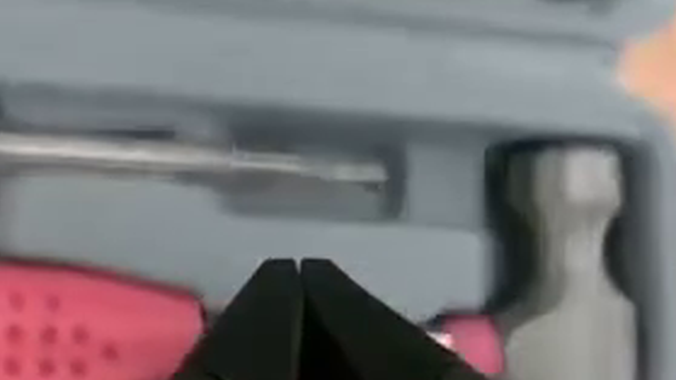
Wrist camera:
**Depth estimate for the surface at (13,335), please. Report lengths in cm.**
12

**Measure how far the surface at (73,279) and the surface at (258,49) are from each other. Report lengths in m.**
0.05

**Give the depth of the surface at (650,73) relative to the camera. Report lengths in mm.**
174

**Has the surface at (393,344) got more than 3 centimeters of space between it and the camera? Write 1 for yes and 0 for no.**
1

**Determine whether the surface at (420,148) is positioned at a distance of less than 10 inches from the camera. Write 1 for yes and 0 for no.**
1

